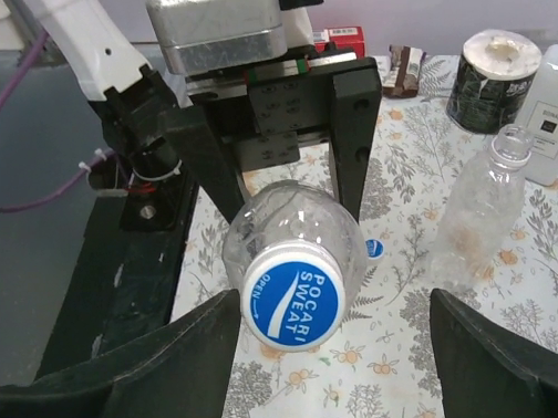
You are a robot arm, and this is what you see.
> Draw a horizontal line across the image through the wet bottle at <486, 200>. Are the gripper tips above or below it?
below
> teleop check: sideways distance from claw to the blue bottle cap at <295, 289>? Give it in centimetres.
left 1.1
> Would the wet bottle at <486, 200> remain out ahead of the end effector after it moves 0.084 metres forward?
yes
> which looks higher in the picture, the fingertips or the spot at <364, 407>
the fingertips
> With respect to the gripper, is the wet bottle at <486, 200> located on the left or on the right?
right
